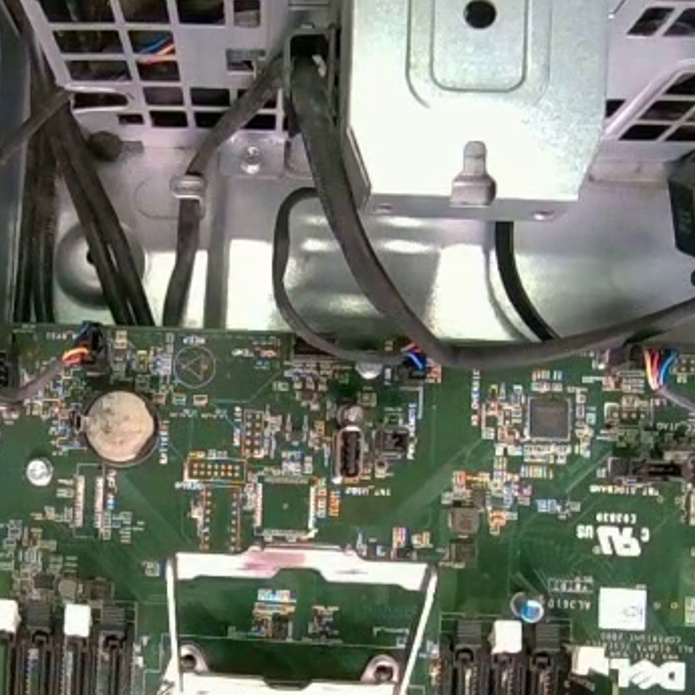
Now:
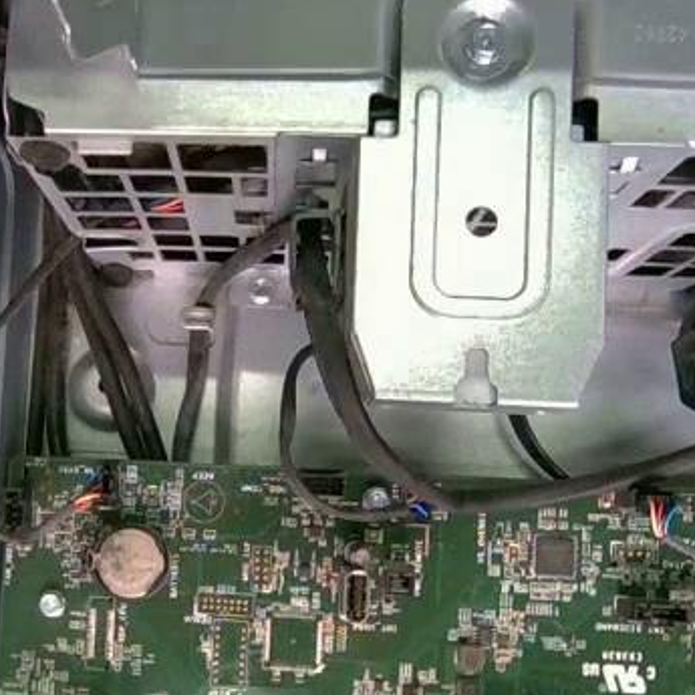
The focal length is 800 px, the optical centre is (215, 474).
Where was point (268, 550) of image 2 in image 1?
[260, 415]
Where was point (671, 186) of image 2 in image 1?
[670, 1]
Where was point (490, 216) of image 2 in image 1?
[489, 7]
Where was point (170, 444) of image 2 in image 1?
[160, 316]
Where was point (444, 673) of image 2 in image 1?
[438, 537]
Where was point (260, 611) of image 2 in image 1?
[252, 476]
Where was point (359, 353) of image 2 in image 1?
[355, 150]
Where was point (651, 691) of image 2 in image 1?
[645, 553]
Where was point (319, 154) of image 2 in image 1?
out of view
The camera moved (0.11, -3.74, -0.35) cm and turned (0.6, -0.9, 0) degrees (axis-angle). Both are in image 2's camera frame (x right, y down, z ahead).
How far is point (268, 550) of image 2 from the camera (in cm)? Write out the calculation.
Same point in image 1: (260, 415)
Lens distortion: small
With the camera's turn undone = (260, 415) rotated by (-0.6, 0.9, 0) degrees = (273, 423)
Shift in y = 423 - 550 = -127 px
Pixels from centre = 423 - 474 = -51 px
Depth = (focal length * move down - pixels from centre * move ahead) / shift = (800 * (-3.74) - (-51) * (-0.35)) / (-127) = (-2992 - 17.85) / (-127) = -3009.85 / (-127) = 23.7 cm
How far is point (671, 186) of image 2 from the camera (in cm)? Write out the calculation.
Same point in image 1: (670, 1)
Lens distortion: too large to triangulate
Depth ≈ 17.4 cm
